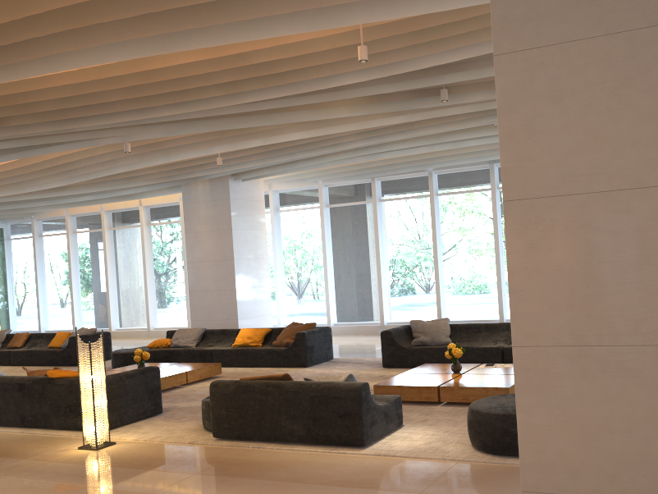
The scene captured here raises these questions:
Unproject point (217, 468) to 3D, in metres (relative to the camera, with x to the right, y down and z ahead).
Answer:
(-0.94, 1.86, 6.14)

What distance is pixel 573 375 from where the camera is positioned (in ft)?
9.65

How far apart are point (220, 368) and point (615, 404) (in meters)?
9.04

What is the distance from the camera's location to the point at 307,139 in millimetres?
12084

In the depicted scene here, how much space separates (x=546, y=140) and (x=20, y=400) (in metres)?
7.36

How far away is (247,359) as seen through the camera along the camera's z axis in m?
12.2

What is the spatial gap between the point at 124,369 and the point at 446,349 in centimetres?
497

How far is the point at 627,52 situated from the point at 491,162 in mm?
12347

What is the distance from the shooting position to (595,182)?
2894mm

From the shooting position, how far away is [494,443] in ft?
18.8

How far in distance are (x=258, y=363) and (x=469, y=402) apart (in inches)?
201

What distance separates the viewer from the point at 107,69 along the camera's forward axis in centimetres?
814

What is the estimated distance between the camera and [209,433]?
7.44m

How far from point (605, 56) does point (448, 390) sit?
217 inches

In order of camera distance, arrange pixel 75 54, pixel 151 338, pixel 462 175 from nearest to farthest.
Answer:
pixel 75 54
pixel 462 175
pixel 151 338

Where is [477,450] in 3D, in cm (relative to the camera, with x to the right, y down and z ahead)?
(125, 170, 599)

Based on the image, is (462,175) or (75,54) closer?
(75,54)

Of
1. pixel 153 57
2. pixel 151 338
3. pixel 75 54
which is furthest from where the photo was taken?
pixel 151 338

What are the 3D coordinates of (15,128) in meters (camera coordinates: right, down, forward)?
(-3.87, -1.46, 9.34)

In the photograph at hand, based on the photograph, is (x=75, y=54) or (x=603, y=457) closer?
(x=603, y=457)

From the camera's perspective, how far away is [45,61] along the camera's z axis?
670 centimetres

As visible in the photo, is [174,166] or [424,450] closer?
[424,450]

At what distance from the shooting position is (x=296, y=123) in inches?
413
